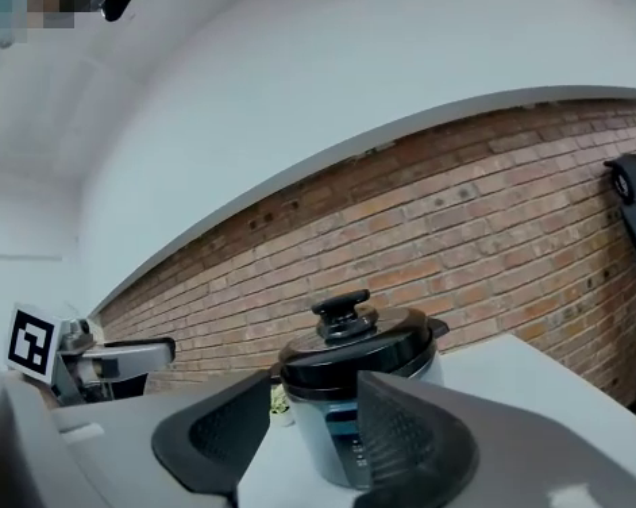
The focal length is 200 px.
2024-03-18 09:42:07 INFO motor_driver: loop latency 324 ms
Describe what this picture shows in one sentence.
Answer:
A gripper's two dark fingers point towards a cooker with a black lid on a white table, with a brick wall behind it and a black-and-white marker off to the left.
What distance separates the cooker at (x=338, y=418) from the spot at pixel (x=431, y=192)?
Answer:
approximately 0.640 m
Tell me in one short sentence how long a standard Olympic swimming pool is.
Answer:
A standard Olympic swimming pool is 50 metres long.
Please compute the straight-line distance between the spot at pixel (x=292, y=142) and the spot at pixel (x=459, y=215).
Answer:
approximately 0.553 m
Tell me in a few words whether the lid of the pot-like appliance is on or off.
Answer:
On and closed
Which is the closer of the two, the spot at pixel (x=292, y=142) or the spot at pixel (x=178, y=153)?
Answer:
the spot at pixel (x=292, y=142)
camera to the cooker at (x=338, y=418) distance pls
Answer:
approximately 0.177 m
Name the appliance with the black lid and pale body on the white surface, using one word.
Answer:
Cooker
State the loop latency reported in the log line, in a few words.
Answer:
324 ms
